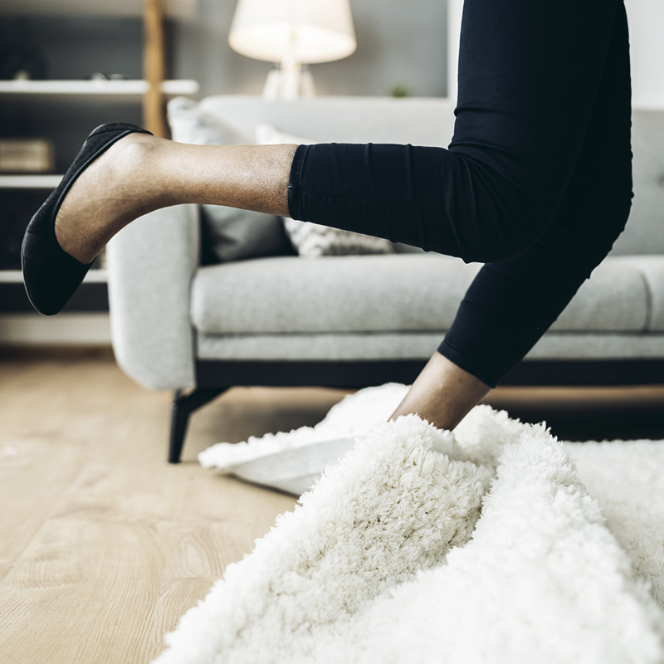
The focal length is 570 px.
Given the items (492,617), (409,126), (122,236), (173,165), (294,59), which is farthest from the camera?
(294,59)

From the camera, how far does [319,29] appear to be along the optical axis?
2279 millimetres

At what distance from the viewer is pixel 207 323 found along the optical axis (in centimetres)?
112

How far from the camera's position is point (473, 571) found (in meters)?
0.50

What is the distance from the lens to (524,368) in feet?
3.92

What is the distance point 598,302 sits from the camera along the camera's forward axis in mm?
1162

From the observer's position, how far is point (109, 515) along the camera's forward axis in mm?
881

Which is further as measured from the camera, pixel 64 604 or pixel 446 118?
pixel 446 118

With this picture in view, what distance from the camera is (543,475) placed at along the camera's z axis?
590 millimetres

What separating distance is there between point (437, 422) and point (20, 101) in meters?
2.56

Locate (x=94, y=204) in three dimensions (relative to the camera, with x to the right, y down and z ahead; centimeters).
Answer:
(-26, -14, 63)

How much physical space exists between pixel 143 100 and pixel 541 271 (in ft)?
7.37

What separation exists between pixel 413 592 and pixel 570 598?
6.2 inches

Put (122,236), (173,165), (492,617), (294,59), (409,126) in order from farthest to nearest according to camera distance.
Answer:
(294,59) > (409,126) > (122,236) > (173,165) > (492,617)

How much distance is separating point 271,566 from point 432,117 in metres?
1.51

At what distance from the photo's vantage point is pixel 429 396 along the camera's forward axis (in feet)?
2.31

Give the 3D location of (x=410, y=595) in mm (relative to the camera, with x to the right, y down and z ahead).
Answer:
(75, 252, 547)

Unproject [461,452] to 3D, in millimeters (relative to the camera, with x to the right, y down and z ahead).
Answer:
(165, 153, 726)

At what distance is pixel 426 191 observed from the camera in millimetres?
556

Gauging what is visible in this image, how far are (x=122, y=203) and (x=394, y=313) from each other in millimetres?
646

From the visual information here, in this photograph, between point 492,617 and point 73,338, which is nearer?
point 492,617

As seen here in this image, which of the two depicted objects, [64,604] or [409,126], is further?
[409,126]

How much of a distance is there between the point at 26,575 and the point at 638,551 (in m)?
0.72
